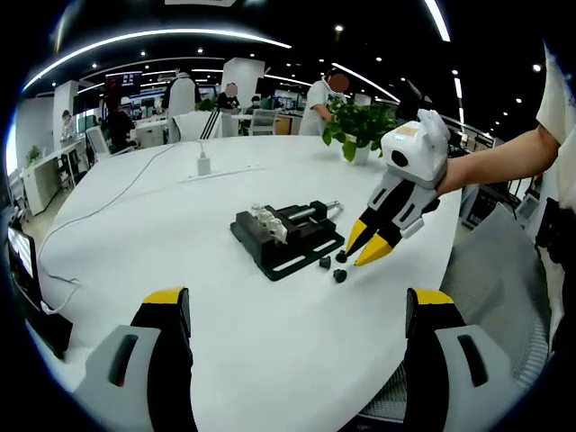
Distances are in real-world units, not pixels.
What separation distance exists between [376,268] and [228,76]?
5.606m

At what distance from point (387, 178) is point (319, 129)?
5.322ft

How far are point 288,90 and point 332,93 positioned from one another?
14.836 ft

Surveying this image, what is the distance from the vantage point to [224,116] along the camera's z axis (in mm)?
1089

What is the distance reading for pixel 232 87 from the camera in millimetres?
3342

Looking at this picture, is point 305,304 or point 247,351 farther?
point 305,304

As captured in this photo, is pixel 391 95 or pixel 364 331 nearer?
pixel 364 331

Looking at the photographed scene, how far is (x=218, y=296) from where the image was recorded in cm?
19.2

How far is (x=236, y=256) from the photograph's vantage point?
25.7 centimetres

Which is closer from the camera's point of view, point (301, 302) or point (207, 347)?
point (207, 347)

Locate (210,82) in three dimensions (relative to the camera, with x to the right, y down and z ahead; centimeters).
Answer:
(-266.9, -396.8, 456.9)

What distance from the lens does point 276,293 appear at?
0.692 feet

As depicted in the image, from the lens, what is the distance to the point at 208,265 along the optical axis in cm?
23.0

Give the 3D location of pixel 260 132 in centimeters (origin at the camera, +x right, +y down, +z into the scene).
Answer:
(-58.9, -129.4, 302.8)

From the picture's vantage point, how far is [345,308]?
201 mm

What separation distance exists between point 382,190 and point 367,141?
57.6 centimetres

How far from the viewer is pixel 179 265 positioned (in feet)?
0.715

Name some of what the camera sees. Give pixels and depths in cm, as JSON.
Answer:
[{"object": "vise", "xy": [283, 236], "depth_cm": 25.0}]
